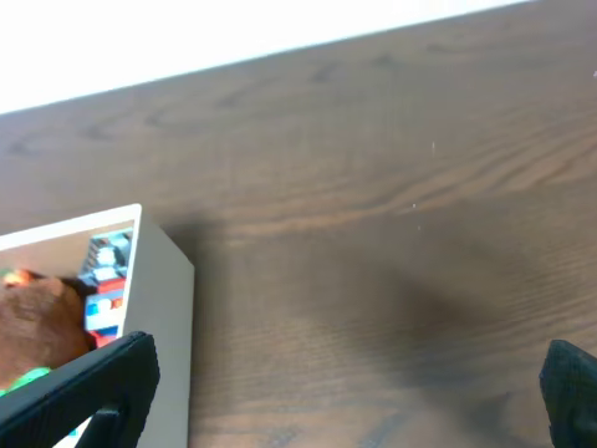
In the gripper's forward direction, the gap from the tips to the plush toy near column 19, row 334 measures 16 cm.
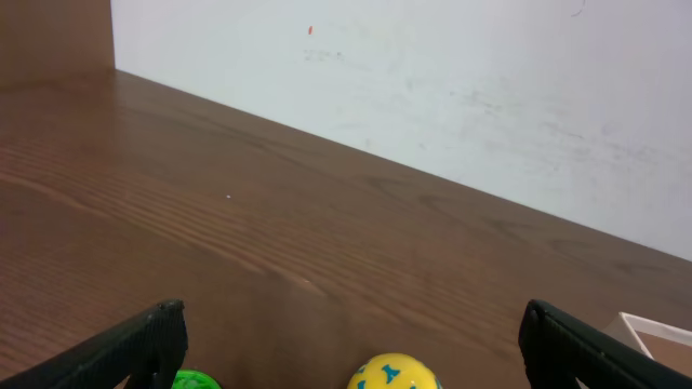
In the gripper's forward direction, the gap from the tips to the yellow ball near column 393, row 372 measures 7 cm.
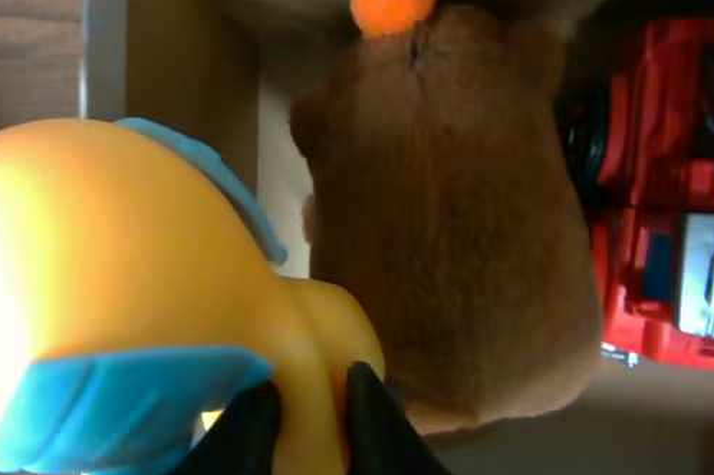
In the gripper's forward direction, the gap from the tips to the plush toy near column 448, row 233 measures 3 cm.
